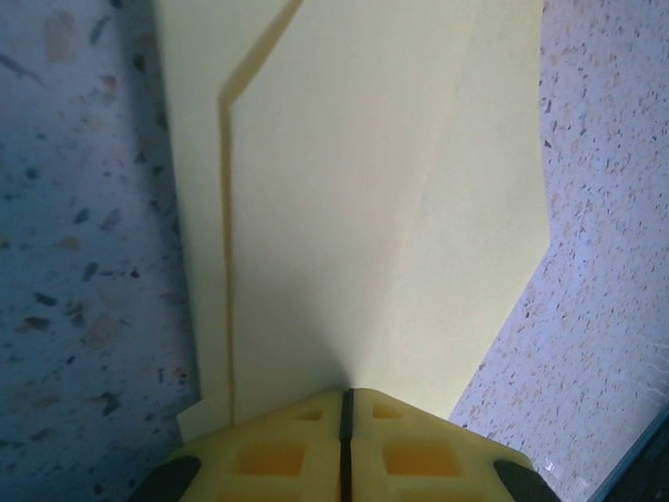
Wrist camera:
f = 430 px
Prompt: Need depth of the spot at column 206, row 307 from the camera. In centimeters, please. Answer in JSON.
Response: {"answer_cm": 6.7}

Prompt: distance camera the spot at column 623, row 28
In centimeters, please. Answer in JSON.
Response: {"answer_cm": 12.8}

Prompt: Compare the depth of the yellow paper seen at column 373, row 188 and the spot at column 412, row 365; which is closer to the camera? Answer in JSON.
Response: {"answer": "yellow paper seen at column 373, row 188"}

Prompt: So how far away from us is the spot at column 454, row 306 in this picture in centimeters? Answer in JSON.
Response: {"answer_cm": 11.1}

